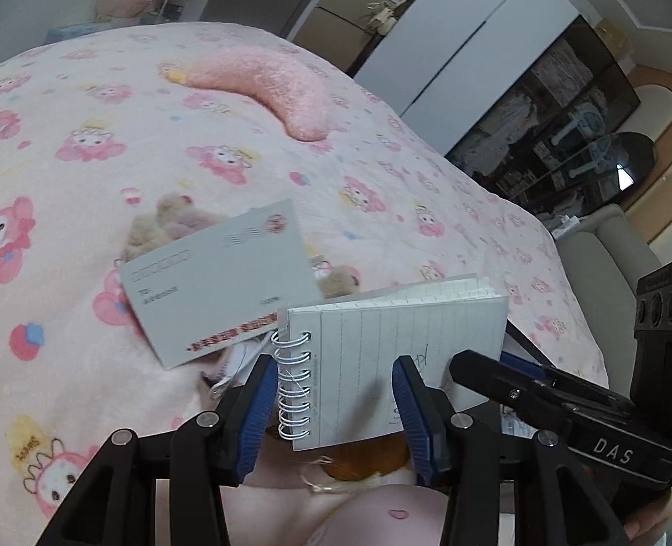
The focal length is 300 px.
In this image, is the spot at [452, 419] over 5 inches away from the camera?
Nope
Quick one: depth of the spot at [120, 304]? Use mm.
I'd say 192 millimetres.
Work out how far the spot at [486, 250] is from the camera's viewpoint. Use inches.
The depth is 29.1 inches.
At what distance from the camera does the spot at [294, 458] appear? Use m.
0.201 metres from the camera.
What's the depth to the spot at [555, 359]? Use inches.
The depth is 21.5 inches.
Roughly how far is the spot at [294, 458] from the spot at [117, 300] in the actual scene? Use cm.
It comes to 18.7 centimetres.
